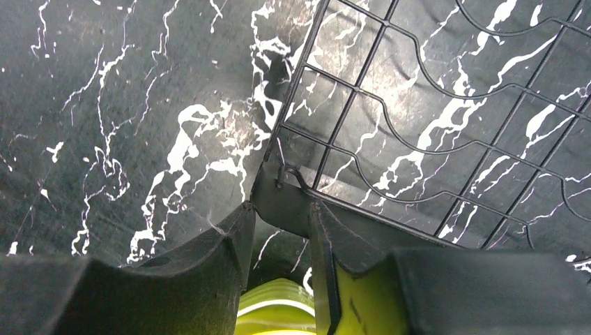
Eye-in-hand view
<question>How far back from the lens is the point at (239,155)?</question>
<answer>roughly 20.4cm</answer>
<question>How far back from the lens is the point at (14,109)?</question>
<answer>roughly 19.1cm</answer>
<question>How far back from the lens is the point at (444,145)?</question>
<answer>roughly 20.3cm</answer>
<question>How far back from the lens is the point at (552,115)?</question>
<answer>roughly 19.7cm</answer>
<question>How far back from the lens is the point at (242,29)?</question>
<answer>roughly 17.7cm</answer>
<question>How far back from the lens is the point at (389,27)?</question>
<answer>roughly 17.7cm</answer>
